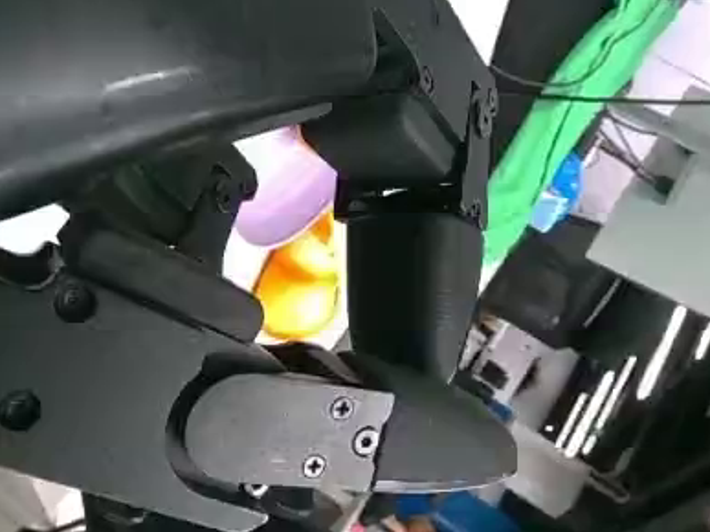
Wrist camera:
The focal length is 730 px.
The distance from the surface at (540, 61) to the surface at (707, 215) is 0.693 m.
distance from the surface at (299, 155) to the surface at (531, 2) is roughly 0.356 m
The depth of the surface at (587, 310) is 2.029 m.
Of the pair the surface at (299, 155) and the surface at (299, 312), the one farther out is the surface at (299, 312).
